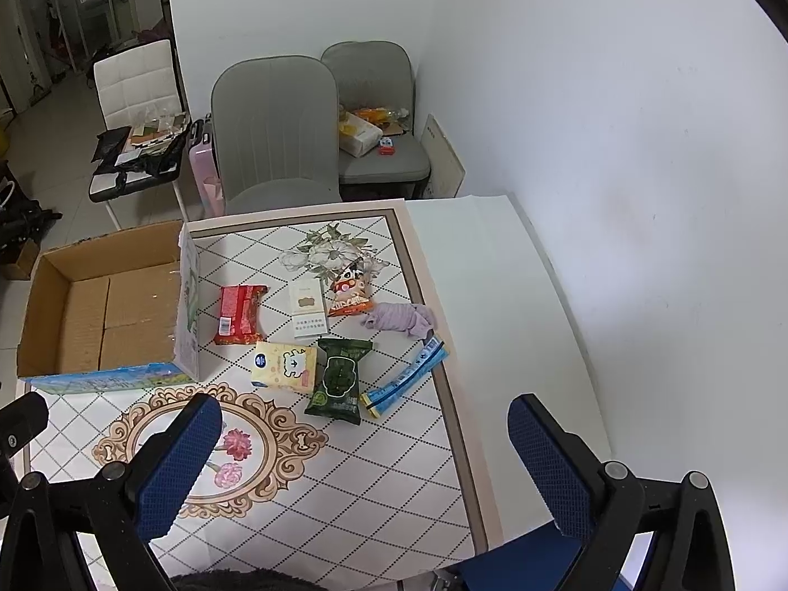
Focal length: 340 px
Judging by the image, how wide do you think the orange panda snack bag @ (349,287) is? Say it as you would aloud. Sixty-two millimetres
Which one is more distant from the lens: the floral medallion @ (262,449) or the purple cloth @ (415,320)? The purple cloth
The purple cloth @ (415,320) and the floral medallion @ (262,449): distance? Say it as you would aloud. Three hundred nineteen millimetres
